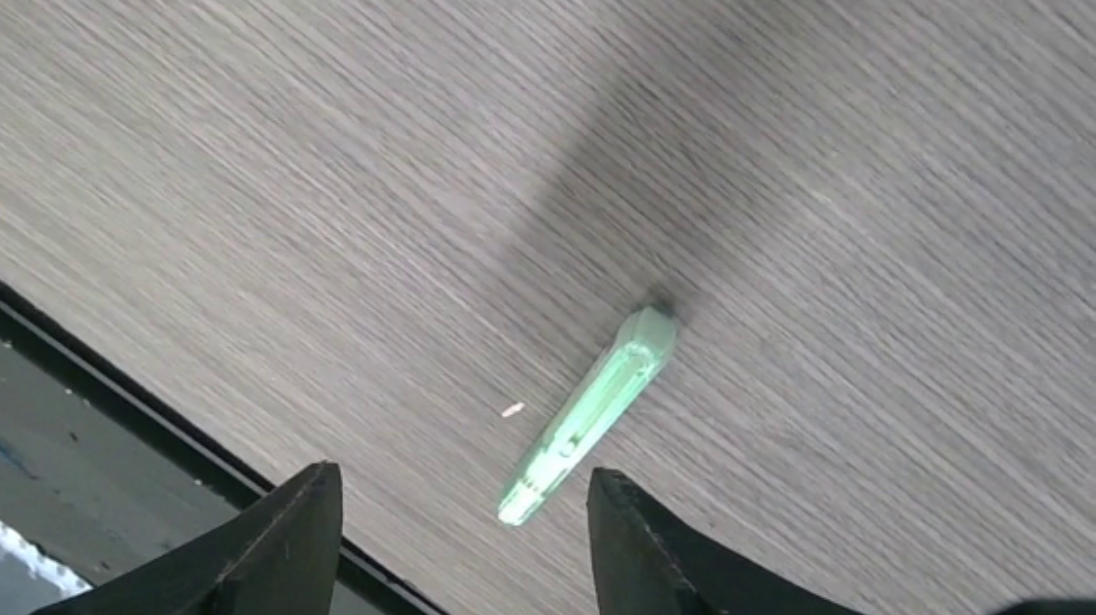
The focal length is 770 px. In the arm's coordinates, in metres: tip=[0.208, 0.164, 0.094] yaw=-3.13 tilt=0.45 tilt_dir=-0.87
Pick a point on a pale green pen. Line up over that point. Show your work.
Pale green pen: at (625, 366)
Where the gripper would land: (553, 307)
Offset right in the image ≈ 0.025 m
Offset up in the image ≈ -0.001 m
Image right, in the arm's axes = (cos(yaw), sin(yaw)) = (cos(-3.13), sin(-3.13)) = (-1.000, -0.012)
Image up, in the arm's axes = (-sin(yaw), cos(yaw)) = (0.012, -1.000)
Move = offset right * image right + offset up * image up = 0.025 * (-1.000, -0.012) + (-0.001) * (0.012, -1.000) = (-0.025, 0.001) m
New position = tip + move = (0.208, 0.164) + (-0.025, 0.001) = (0.183, 0.165) m
Distance to move = sqrt((-0.025)^2 + 0.001^2) = 0.025 m
Lined up already (within 0.02 m)? 0.025 >= 0.02, so no
